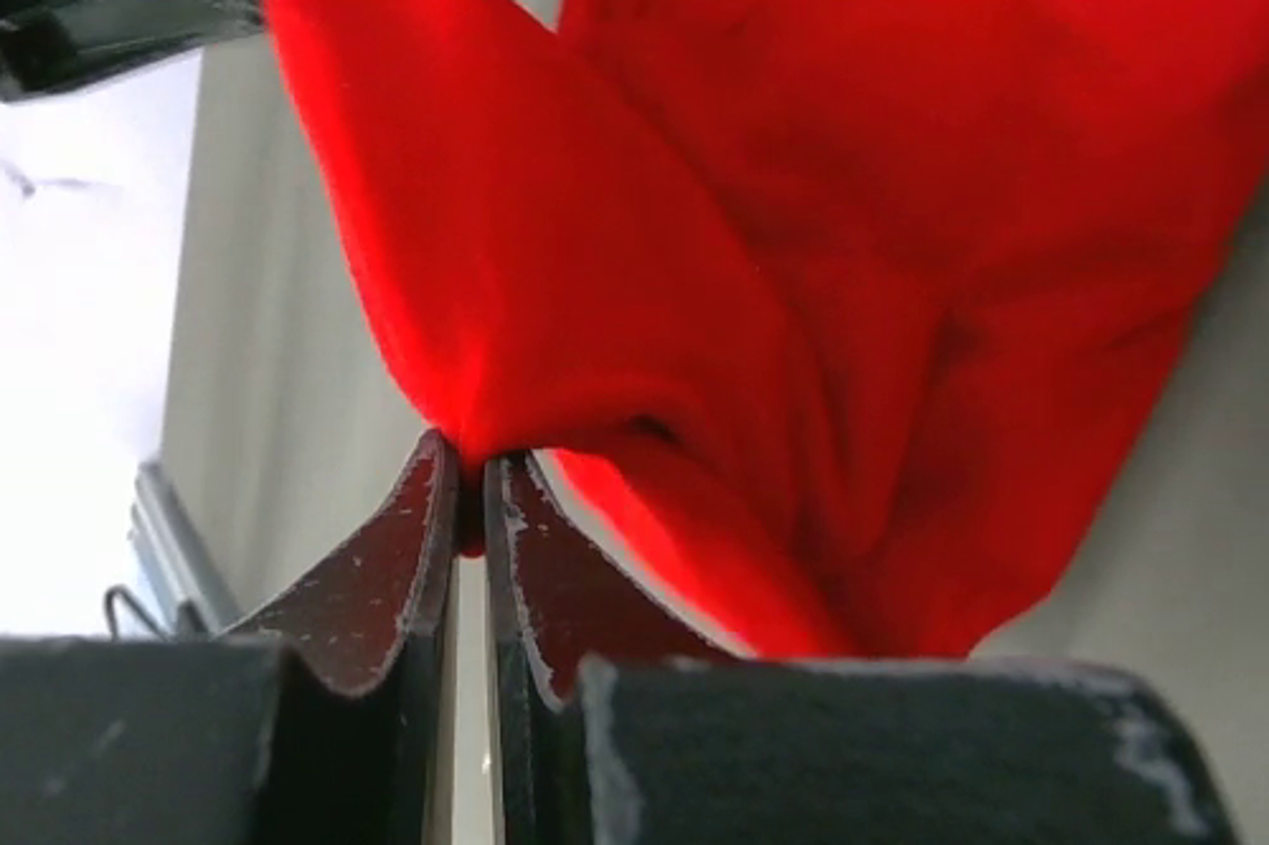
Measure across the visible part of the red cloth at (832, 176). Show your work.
Physical size ≈ 16.7 cm
Endpoints: (326, 176), (1260, 176)
Apparent size = 1260 - 326 = 934 px
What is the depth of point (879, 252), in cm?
23.3
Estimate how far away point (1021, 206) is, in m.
0.206
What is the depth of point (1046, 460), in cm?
20.1
